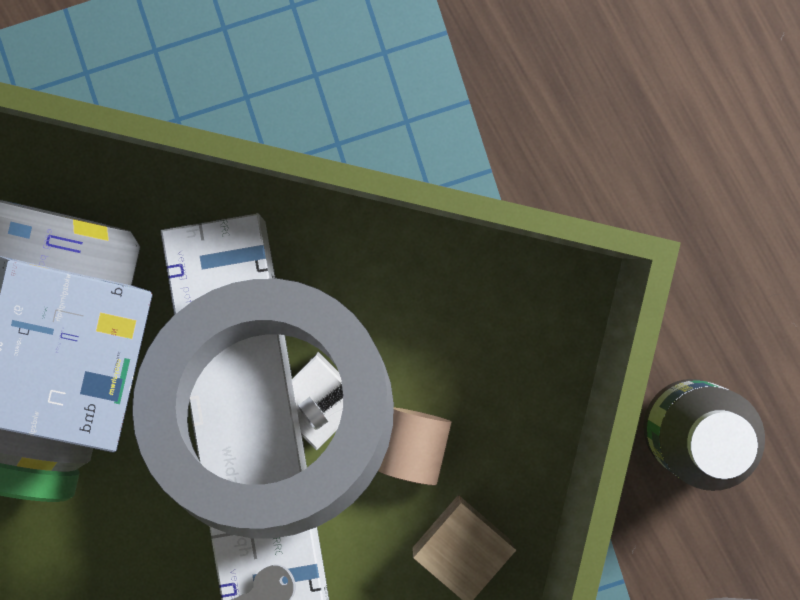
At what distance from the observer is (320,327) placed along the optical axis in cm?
98.3

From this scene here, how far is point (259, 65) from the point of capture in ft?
3.552

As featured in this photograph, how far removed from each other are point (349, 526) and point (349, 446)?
5.10 inches

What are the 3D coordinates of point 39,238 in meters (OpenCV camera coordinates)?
(-0.164, -0.028, 0.992)

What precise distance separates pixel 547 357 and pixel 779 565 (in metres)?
0.157

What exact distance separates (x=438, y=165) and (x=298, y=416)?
5.68 inches

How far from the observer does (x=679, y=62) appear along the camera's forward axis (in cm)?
108.8

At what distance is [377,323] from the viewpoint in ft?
3.554

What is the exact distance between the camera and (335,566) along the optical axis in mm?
1086

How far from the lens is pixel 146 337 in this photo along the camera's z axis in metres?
1.082

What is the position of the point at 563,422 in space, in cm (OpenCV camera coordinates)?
(8.1, 6.1, 108.6)

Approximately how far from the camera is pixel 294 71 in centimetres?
108.3

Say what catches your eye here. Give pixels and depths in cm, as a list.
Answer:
- bottle [704,434]: 99.0 cm
- key [271,585]: 99.9 cm

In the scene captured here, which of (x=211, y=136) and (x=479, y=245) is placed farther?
(x=479, y=245)

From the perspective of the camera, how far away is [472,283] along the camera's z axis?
1083 mm

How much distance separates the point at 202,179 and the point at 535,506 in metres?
0.231

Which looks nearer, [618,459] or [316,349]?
[618,459]
